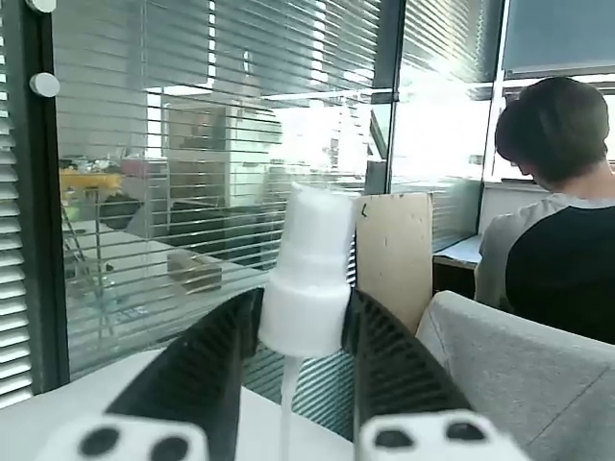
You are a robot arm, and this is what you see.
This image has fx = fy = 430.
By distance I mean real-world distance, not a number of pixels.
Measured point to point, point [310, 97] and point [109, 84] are 48 centimetres apart.
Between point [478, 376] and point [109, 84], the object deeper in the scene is point [109, 84].
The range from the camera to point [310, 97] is 102 centimetres.
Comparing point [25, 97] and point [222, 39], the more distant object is point [222, 39].
